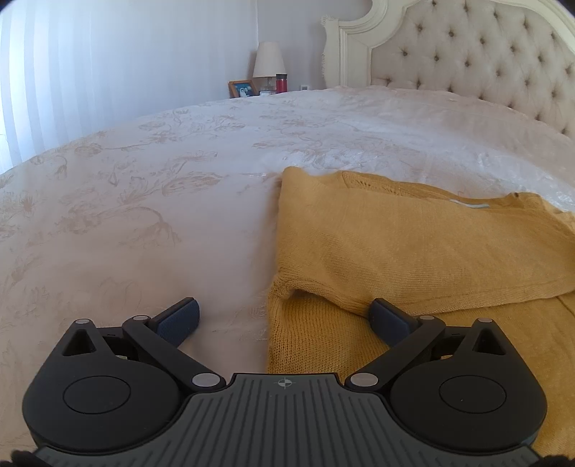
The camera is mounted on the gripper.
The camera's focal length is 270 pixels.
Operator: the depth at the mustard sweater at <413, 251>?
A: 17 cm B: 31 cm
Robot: A
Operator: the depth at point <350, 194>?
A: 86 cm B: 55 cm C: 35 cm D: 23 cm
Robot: D
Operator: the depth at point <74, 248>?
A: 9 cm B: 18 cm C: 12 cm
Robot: B
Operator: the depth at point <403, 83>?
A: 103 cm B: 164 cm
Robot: A
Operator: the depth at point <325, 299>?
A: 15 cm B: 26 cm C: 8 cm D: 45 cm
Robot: A
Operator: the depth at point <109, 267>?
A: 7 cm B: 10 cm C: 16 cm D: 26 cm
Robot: C
